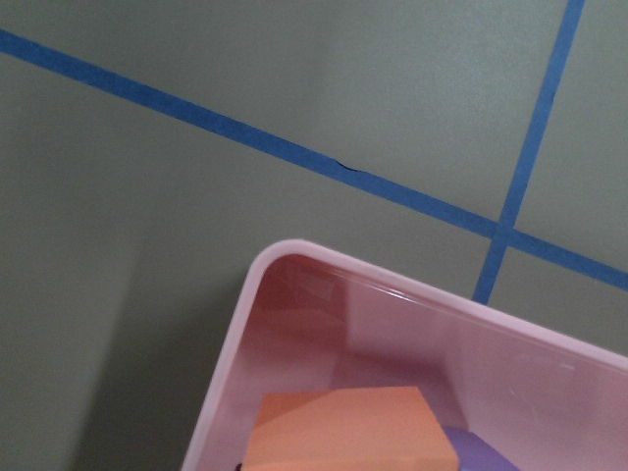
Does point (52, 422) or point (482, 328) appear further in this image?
point (482, 328)

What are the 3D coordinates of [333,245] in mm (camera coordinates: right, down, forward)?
(10, 4, 242)

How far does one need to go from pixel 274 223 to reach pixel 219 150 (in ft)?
0.151

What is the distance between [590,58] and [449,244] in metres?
0.136

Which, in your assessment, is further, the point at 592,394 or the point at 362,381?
the point at 592,394

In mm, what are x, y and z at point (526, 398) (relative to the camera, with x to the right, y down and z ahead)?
(122, 93, 261)

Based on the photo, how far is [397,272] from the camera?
0.248m

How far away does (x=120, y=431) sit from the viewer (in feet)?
0.748

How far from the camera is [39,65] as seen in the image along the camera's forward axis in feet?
0.709

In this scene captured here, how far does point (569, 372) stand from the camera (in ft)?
0.868

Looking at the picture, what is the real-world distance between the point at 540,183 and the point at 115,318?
0.789 feet

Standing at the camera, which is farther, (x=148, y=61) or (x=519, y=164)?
(x=519, y=164)

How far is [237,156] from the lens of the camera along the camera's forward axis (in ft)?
0.762

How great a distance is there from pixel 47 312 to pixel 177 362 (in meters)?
0.067

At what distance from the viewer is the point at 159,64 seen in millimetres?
225

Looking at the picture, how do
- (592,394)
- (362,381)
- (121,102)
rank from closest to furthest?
(121,102), (362,381), (592,394)

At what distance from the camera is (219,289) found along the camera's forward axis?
23.3 cm

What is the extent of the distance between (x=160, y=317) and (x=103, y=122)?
0.100 m

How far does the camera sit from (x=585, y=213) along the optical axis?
26.4cm

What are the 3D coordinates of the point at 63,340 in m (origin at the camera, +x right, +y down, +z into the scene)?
(-0.123, 0.050, 0.223)

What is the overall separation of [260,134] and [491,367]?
0.181 m

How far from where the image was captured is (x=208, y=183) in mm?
230

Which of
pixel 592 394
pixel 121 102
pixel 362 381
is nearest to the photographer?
pixel 121 102
